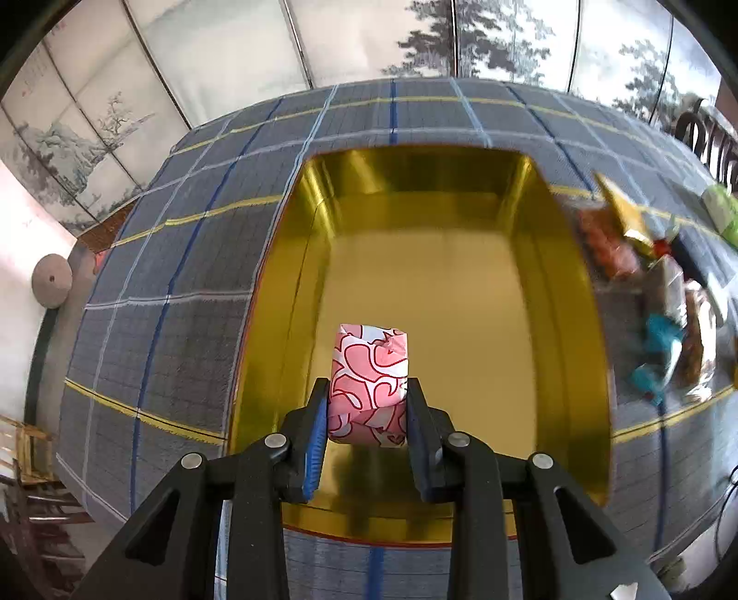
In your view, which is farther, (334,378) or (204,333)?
(204,333)

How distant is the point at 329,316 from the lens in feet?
0.601

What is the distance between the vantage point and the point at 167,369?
185 mm

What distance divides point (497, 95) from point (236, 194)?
16.24 inches

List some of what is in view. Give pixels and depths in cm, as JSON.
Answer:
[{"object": "small pink-and-white wrapped snack", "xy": [369, 369], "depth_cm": 10.8}, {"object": "gold tin box", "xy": [572, 286], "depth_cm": 13.2}]

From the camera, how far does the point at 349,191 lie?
222mm

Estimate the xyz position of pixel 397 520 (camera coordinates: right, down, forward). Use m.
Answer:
(0.016, 0.111, 0.123)

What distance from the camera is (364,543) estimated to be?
0.083 m

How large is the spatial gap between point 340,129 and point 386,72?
687 millimetres

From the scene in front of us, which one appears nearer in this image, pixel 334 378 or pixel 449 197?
pixel 334 378

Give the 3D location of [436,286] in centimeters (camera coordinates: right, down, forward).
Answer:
(4.5, -1.8, 18.2)

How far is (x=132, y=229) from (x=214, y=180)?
161 mm

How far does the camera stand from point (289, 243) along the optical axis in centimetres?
17.4

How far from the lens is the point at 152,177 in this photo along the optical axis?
94.1cm

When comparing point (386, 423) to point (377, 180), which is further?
point (377, 180)

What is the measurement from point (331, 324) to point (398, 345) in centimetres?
7.6

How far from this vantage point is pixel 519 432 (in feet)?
0.441

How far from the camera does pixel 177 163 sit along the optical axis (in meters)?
0.364
